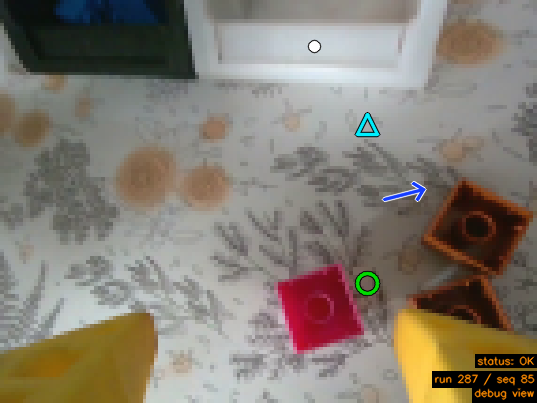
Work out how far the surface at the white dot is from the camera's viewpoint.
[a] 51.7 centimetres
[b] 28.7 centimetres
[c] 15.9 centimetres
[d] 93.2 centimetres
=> c
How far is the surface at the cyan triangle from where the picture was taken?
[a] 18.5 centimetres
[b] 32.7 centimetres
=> a
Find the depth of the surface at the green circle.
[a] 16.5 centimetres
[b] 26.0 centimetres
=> a
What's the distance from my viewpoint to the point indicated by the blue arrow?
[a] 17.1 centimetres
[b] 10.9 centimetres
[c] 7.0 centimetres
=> a
